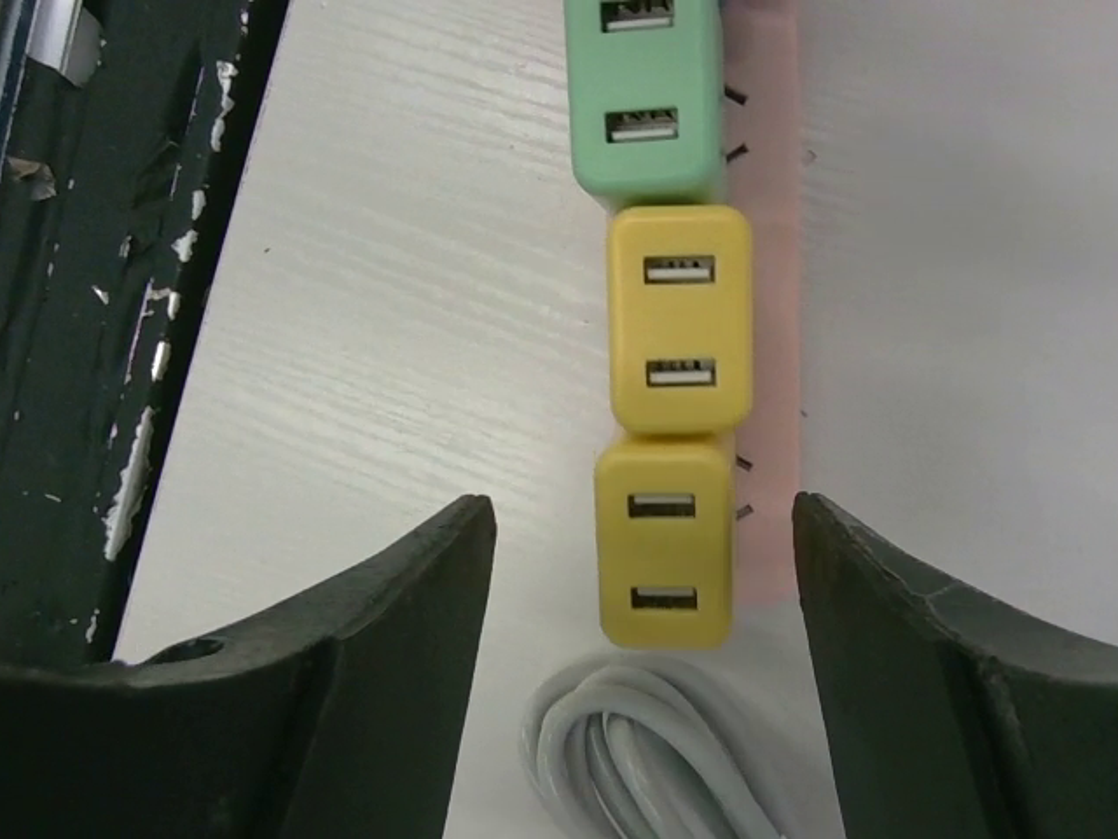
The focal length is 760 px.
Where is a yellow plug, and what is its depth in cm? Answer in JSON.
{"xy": [680, 249], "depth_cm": 13.4}
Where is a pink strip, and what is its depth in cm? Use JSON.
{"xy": [762, 70], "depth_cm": 20.4}
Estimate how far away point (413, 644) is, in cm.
10.0
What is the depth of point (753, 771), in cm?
21.9
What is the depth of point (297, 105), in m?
0.211
